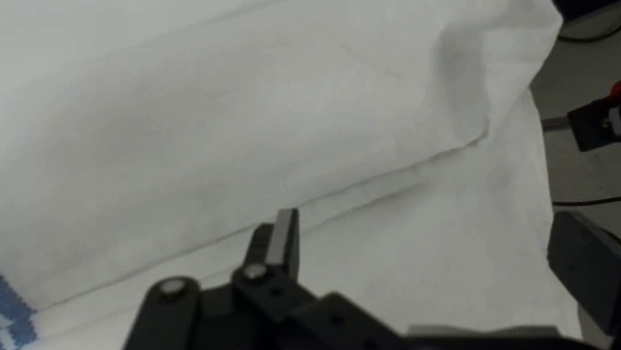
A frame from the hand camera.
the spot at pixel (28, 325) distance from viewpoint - 0.204 metres.
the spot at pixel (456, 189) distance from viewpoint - 0.208 metres.
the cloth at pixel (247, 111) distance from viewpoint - 0.197 metres.
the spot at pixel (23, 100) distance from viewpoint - 0.191 metres.
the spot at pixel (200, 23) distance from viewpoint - 0.196 metres.
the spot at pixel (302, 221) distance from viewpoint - 0.205 metres.
